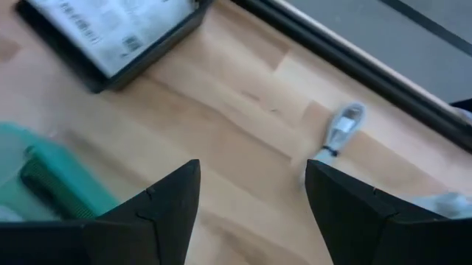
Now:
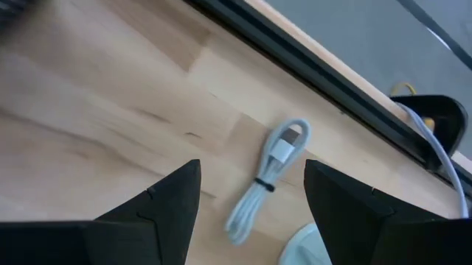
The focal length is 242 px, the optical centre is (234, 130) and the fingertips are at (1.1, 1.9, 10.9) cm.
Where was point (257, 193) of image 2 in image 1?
[324, 155]
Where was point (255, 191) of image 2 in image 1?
[322, 156]
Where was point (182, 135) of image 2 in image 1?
[270, 111]
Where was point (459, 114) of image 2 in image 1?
out of view
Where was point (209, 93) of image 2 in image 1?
[288, 85]
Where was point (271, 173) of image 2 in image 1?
[335, 142]
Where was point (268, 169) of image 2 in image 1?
[333, 140]
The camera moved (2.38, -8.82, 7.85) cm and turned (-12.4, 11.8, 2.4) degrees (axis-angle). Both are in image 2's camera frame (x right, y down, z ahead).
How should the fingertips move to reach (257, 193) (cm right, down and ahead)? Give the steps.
Same point in image 1: (324, 155)
Lens distortion: small
Without the rotation = (324, 155) rotated by (12.4, -11.8, -2.4) degrees = (270, 100)
Disparity in y = 100 - 193 = -93 px
Pixels from centre = 100 - 130 = -30 px
Depth = (focal length * move down - pixels from centre * move ahead) / disparity = (242 * (-8.82) - (-30) * 7.85) / (-93) = (-2134.44 - (-235.5)) / (-93) = -1898.94 / (-93) = 20.4 cm
Right of the camera = (x - centre x) * depth / focal length = (257 - 234) * 20.4 / 242 = 1.9 cm
Down from the camera = (y - centre y) * depth / focal length = (193 - 130) * 20.4 / 242 = 5.3 cm
Offset = (right, down, depth) - fingertips = (1.9, 5.3, 20.4) - (1.1, 1.9, 10.9) = (0.8, 3.4, 9.5) cm
Would the fingertips close on that exact spot? no
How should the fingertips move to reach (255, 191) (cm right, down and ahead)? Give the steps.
Same point in image 1: (322, 156)
Lens distortion: small
Without the rotation = (322, 156) rotated by (12.4, -11.8, -2.4) degrees = (269, 101)
Disparity in y = 101 - 191 = -90 px
Pixels from centre = 101 - 130 = -29 px
Depth = (focal length * move down - pixels from centre * move ahead) / disparity = (242 * (-8.82) - (-29) * 7.85) / (-90) = (-2134.44 - (-227.65)) / (-90) = -1906.79 / (-90) = 21.2 cm
Right of the camera = (x - centre x) * depth / focal length = (255 - 234) * 21.2 / 242 = 1.8 cm
Down from the camera = (y - centre y) * depth / focal length = (191 - 130) * 21.2 / 242 = 5.3 cm
Offset = (right, down, depth) - fingertips = (1.8, 5.3, 21.2) - (1.1, 1.9, 10.9) = (0.7, 3.4, 10.3) cm
Would the fingertips close on that exact spot? no
